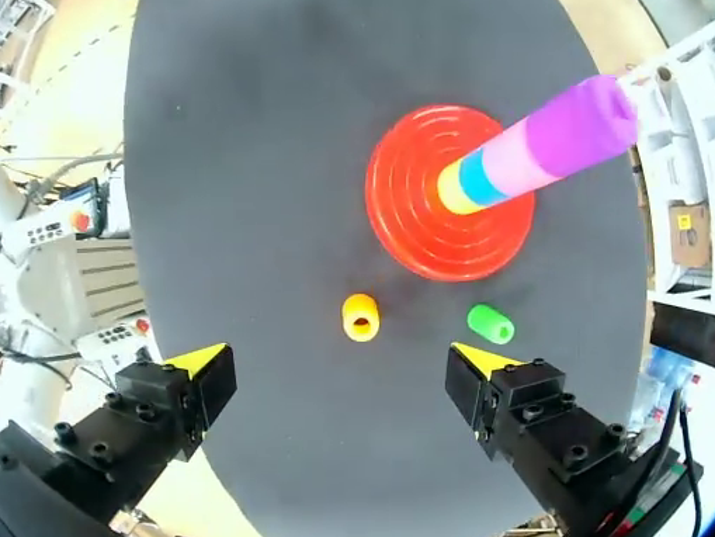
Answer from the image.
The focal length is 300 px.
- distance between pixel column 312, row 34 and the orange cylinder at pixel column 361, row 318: 31 centimeters
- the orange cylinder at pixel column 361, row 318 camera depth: 24 centimeters
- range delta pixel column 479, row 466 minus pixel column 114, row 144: -68 centimeters
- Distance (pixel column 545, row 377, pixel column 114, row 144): 164 centimeters
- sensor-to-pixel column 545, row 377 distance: 6 centimeters
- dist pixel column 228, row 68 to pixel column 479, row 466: 57 centimeters
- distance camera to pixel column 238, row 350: 28 centimeters
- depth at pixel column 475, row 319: 27 centimeters
